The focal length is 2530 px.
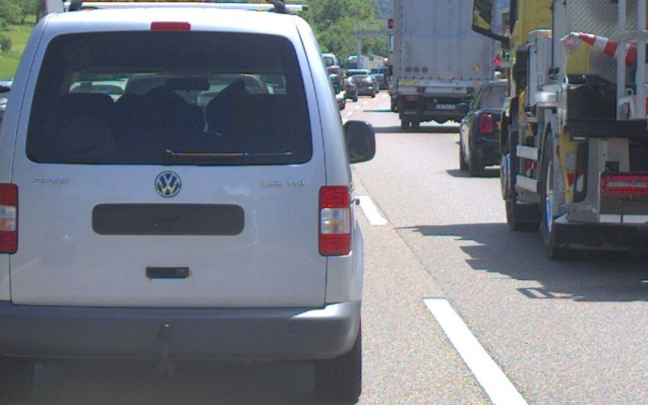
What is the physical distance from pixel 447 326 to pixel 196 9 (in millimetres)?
3480

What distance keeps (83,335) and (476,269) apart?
9149 mm

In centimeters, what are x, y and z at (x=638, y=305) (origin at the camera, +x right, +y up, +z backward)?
(211, -69, -1714)

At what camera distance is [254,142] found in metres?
11.0

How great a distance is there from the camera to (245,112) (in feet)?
35.5

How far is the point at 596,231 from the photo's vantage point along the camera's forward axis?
64.5 ft

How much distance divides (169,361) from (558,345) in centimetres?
407

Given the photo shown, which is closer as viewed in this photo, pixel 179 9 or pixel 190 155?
pixel 190 155

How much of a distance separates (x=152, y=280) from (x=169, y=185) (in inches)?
16.2

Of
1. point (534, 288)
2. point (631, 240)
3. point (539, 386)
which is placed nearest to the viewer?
point (539, 386)

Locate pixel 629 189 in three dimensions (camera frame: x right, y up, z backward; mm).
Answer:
(2346, 102, -19479)

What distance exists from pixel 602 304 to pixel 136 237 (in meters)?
6.62

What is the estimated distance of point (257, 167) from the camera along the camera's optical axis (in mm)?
10676

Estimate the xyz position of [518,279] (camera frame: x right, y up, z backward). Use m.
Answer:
(1.41, -0.55, -18.47)

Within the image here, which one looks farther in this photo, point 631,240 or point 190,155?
point 631,240

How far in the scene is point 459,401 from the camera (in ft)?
38.8

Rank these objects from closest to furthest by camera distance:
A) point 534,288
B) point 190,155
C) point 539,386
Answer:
point 190,155
point 539,386
point 534,288

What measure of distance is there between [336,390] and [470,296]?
6.01 metres

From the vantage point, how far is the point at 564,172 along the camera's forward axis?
2148cm

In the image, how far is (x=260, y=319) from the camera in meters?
10.7

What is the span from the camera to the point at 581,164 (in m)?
19.8

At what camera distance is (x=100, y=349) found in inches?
420
